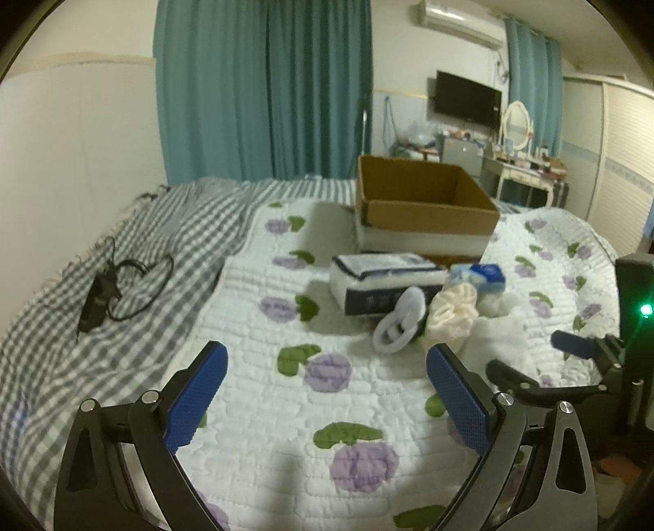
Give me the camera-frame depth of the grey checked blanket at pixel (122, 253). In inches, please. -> 16.0 inches
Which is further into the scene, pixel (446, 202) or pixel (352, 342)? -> pixel (446, 202)
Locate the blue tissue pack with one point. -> (482, 276)
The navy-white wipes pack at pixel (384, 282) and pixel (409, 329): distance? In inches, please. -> 2.1 inches
